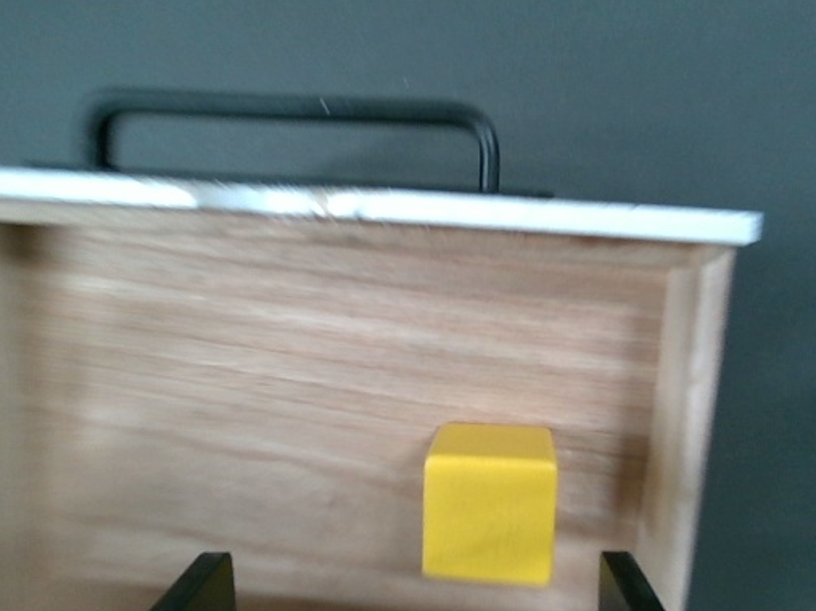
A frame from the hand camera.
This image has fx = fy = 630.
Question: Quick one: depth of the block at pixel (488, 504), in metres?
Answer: ~0.220 metres.

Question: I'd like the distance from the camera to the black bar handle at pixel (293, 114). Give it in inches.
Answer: ~9.1 inches.

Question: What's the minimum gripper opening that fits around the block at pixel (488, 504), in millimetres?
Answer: ~47 millimetres.

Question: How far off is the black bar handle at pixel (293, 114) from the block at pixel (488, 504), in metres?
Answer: ~0.160 metres.

